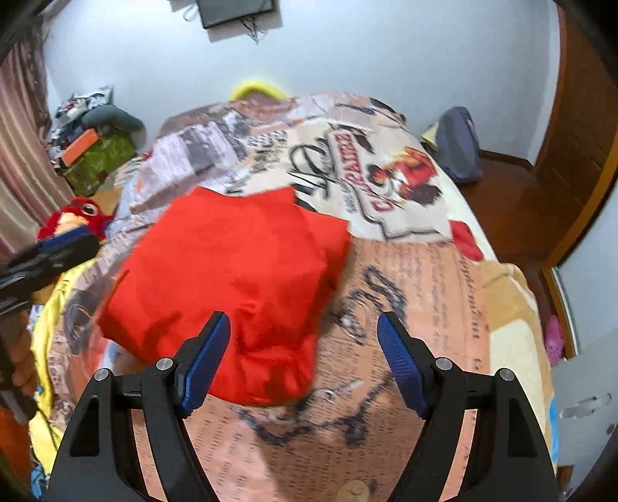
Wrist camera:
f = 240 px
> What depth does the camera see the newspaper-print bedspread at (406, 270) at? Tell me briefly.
288 mm or so.
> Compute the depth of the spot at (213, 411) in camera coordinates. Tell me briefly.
That's 174 mm.
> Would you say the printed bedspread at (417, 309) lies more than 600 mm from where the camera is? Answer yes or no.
no
